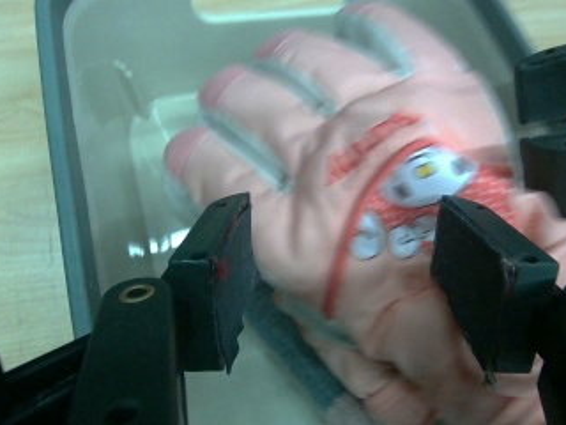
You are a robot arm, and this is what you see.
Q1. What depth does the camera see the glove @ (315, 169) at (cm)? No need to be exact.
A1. 11

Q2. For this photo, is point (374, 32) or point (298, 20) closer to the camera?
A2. point (374, 32)

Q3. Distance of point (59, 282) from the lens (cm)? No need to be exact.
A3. 19

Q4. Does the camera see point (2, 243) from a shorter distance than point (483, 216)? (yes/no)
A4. no

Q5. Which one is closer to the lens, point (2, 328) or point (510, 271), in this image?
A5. point (510, 271)

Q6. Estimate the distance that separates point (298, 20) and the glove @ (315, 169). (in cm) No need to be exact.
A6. 13

